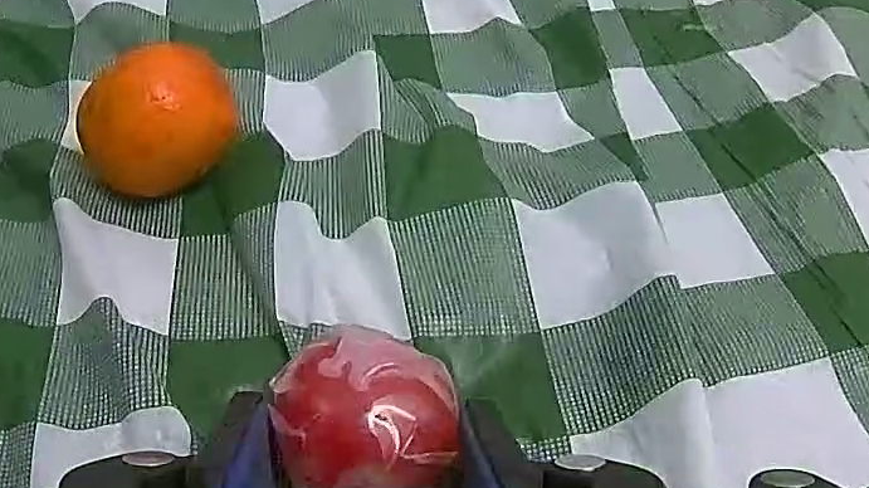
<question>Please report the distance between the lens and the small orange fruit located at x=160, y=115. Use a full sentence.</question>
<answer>The scene depth at the small orange fruit located at x=160, y=115 is 199 millimeters.</answer>
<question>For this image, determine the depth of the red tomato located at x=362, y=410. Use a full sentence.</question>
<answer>The distance between the lens and the red tomato located at x=362, y=410 is 130 millimeters.</answer>
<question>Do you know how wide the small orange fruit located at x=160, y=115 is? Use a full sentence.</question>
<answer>From the image, the width of the small orange fruit located at x=160, y=115 is estimated at 36 millimeters.</answer>
